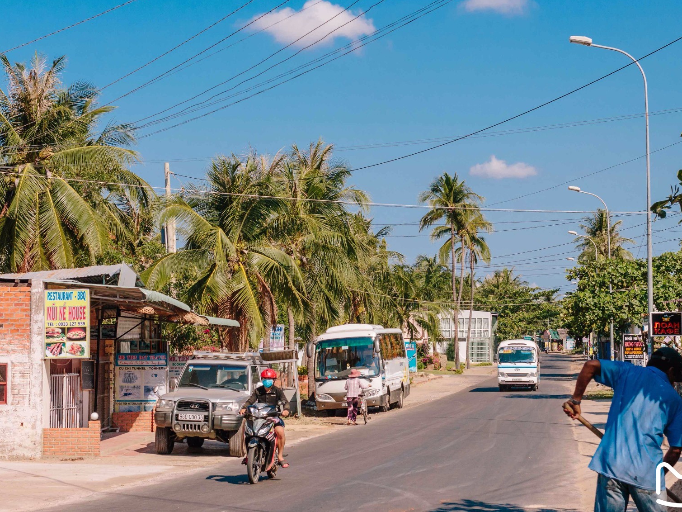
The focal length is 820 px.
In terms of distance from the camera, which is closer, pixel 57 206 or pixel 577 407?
pixel 577 407

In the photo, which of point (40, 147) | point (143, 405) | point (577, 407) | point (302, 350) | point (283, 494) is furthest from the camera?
point (302, 350)

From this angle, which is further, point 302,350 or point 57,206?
point 302,350

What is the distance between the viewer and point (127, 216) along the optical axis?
127ft

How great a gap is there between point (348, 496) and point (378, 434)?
10.3 meters

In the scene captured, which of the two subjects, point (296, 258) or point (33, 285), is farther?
point (296, 258)

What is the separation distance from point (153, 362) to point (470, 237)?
43998 mm

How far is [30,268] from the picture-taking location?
25598 mm

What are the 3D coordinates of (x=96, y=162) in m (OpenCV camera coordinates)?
(-7.37, -2.84, 25.05)

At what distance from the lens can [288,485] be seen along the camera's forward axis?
12.2m

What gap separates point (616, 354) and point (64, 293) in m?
48.7

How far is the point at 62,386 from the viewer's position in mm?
17096

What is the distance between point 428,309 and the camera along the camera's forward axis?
60.3 m

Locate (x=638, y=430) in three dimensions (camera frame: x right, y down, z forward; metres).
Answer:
(2.07, 1.21, 5.64)

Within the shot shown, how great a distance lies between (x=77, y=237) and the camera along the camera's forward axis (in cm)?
2571

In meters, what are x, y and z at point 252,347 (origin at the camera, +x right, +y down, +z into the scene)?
(-2.98, 3.08, 27.70)

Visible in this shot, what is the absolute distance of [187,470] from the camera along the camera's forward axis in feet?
48.2

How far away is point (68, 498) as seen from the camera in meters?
11.3

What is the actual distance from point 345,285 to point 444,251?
32.8 m

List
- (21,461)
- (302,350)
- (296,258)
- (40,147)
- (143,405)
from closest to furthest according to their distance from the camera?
1. (21,461)
2. (143,405)
3. (40,147)
4. (296,258)
5. (302,350)

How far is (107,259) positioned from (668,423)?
2753 cm

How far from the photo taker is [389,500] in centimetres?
1066

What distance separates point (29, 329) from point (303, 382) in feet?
94.1
